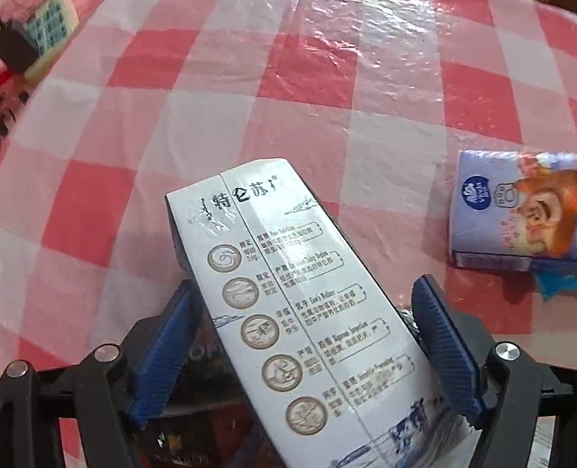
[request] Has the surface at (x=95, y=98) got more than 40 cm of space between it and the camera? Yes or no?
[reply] no
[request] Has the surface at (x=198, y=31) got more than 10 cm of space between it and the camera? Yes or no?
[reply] yes
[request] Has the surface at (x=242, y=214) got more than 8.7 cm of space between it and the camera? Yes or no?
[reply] yes
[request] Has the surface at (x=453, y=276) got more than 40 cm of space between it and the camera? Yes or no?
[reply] no
